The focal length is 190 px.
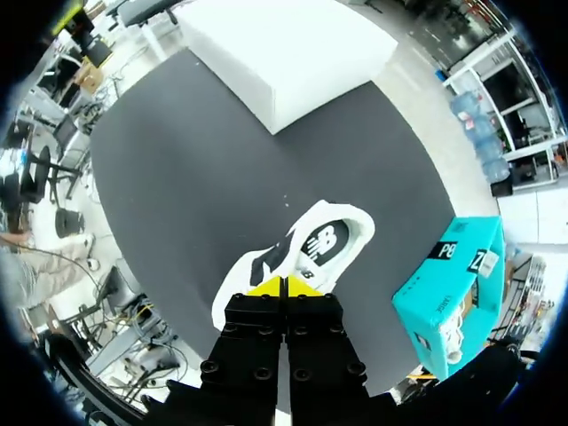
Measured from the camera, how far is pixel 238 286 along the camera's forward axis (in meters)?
0.25

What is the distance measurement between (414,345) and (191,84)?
0.86 m

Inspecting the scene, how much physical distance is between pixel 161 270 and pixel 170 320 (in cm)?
11.5

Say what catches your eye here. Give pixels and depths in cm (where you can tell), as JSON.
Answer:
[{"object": "white box", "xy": [284, 53], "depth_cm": 18.2}, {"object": "teal shoebox", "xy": [453, 284]}]

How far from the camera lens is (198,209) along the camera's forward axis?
11.95 inches

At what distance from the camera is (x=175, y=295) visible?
0.29m

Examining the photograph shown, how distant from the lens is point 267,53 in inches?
7.09

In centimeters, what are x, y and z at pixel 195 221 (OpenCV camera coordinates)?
(-15.7, 2.1, 30.2)

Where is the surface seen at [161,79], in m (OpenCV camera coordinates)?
(-0.308, -0.324, 0.307)

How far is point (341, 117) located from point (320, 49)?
0.542 ft

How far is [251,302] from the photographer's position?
77 millimetres

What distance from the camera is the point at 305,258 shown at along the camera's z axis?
0.23m

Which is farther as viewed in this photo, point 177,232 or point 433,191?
point 433,191

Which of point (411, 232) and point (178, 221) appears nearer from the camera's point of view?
point (178, 221)

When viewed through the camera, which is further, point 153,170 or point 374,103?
point 374,103

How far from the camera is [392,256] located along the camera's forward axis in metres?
0.33

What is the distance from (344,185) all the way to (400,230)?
0.16m

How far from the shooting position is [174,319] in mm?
287
